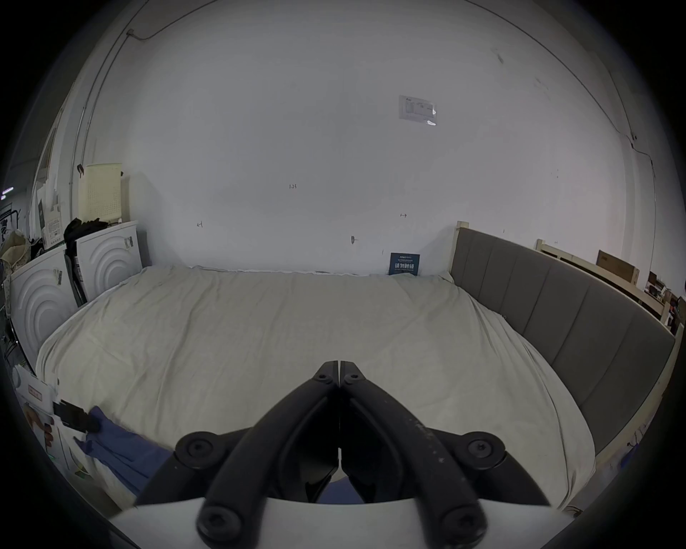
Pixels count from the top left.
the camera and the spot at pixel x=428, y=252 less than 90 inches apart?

Yes.

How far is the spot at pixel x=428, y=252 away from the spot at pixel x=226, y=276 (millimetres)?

About 1128 millimetres.

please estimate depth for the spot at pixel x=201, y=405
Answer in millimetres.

About 291 millimetres.

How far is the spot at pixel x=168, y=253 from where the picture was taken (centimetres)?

About 112.1 centimetres.

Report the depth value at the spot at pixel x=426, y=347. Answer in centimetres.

About 50.6 centimetres.

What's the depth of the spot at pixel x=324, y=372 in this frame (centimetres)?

About 9.6 centimetres.

